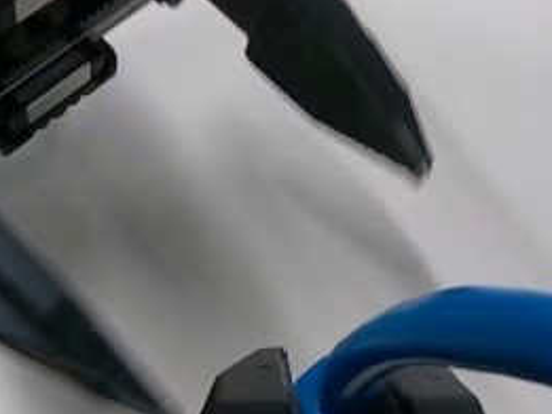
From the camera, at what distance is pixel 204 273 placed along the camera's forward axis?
0.218 meters

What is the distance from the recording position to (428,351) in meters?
0.062

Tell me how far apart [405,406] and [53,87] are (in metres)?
0.121

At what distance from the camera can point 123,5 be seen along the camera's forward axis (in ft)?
0.611

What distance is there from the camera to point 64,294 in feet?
0.484

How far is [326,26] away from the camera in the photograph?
182mm

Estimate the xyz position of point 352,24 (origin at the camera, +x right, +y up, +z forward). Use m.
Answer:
(0.017, 0.039, 0.187)

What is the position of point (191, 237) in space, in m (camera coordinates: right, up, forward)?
(-0.023, -0.009, 0.225)

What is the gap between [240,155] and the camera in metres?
0.244

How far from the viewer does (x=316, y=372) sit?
81 millimetres

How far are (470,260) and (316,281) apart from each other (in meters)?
0.041

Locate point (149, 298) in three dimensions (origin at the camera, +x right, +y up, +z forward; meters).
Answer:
(-0.032, -0.024, 0.212)

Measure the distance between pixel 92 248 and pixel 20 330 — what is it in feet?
0.268

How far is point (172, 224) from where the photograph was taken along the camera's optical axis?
22.8cm

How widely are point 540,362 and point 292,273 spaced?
0.162 meters

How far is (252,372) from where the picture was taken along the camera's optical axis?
0.280 feet
